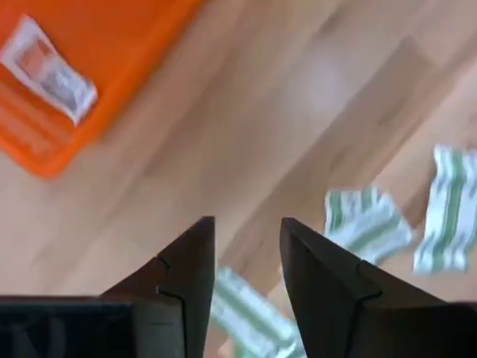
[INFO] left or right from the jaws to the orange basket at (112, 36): Left
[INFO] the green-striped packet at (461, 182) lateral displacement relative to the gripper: Right: 14.3 cm
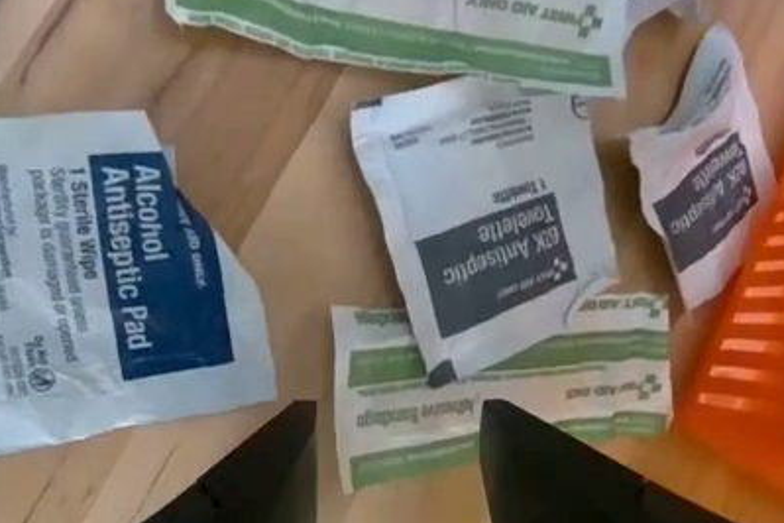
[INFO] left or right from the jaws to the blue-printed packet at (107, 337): Left
